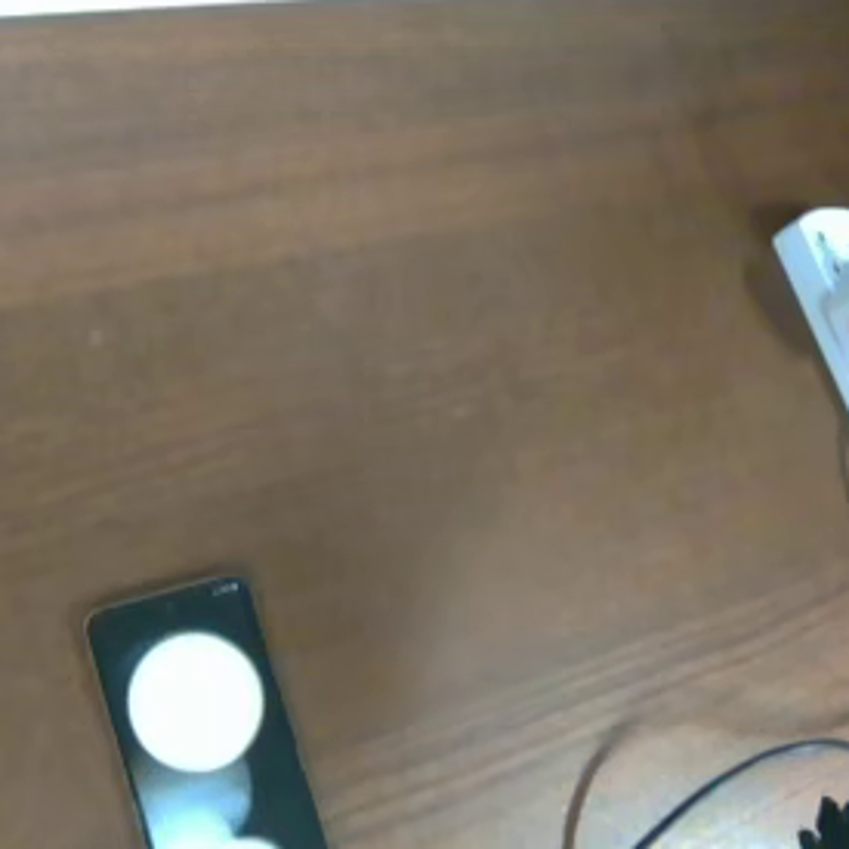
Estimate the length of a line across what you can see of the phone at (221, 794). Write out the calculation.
Real size ≈ 6.7 cm
Endpoints: (140, 817), (300, 772)
Apparent size = √((300 − 140)² + (817 − 772)²) = 166 px
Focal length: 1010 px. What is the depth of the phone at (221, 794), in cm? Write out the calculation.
Distance = focal length × real size / apparent size = 1010 × 6.7 / 166 = 40.8 cm
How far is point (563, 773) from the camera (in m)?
0.472
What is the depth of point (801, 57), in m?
0.701
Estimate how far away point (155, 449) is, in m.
0.444
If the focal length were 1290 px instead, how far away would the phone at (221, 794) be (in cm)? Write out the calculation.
Distance = focal length × real size / apparent size = 1290 × 6.7 / 166 = 52.1 cm
